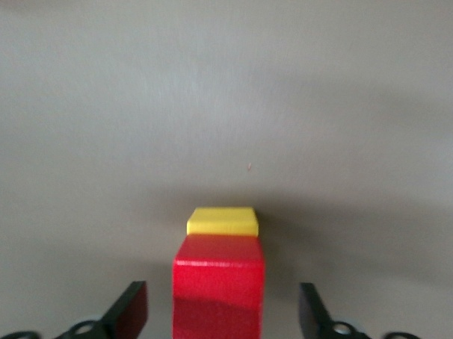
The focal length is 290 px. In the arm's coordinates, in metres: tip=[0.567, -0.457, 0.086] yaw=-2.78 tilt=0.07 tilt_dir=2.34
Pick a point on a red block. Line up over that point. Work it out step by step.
Red block: at (218, 269)
Going straight down, the gripper lands at: (223, 291)
Gap right in the image ≈ -0.001 m
Gap up in the image ≈ 0.019 m
Image right, in the arm's axes = (cos(yaw), sin(yaw)) = (cos(-2.78), sin(-2.78)) = (-0.935, -0.354)
Image up, in the arm's axes = (-sin(yaw), cos(yaw)) = (0.354, -0.935)
Move = gap right * image right + gap up * image up = -0.001 * (-0.935, -0.354) + 0.019 * (0.354, -0.935) = (0.008, -0.017) m
New position = tip + move = (0.567, -0.457) + (0.008, -0.017) = (0.575, -0.474) m
Length of the move = sqrt(0.008^2 + (-0.017)^2) = 0.019 m
Lined up before moving (within 0.02 m)? 0.019 < 0.02, so yes
